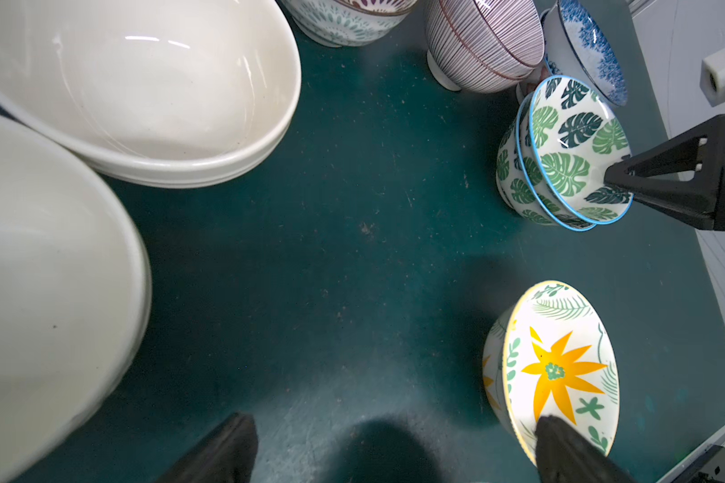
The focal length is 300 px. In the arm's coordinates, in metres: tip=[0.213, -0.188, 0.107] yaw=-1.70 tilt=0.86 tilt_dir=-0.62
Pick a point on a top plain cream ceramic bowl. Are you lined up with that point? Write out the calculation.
Top plain cream ceramic bowl: at (162, 86)
Spot straight below the gripper: (317, 395)
Gap right in the image ≈ -0.098 m
Gap up in the image ≈ 0.157 m
Image right, in the arm's axes = (cos(yaw), sin(yaw)) = (cos(-1.70), sin(-1.70)) = (-0.129, -0.992)
Image up, in the arm's axes = (-sin(yaw), cos(yaw)) = (0.992, -0.129)
Move = gap right · image right + gap up · image up = -0.098 · (-0.129, -0.992) + 0.157 · (0.992, -0.129) = (0.168, 0.077) m
Goal = tip + move = (0.213, -0.188) + (0.168, 0.077) = (0.381, -0.111) m
Distance to move = √(0.168² + 0.077²) = 0.185 m
Lined up (within 0.02 m)? 0.185 ≥ 0.02, so no
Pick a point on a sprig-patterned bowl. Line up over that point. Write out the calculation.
Sprig-patterned bowl: at (549, 362)
Spot straight below the gripper: (317, 395)
Gap right in the image ≈ 0.186 m
Gap up in the image ≈ 0.015 m
Image right, in the arm's axes = (cos(yaw), sin(yaw)) = (cos(-1.70), sin(-1.70)) = (-0.129, -0.992)
Image up, in the arm's axes = (-sin(yaw), cos(yaw)) = (0.992, -0.129)
Move = gap right · image right + gap up · image up = 0.186 · (-0.129, -0.992) + 0.015 · (0.992, -0.129) = (-0.009, -0.186) m
Goal = tip + move = (0.213, -0.188) + (-0.009, -0.186) = (0.204, -0.374) m
Distance to move = √((-0.009)² + (-0.186)²) = 0.186 m
Lined up before the move (within 0.02 m)? 0.186 ≥ 0.02, so no
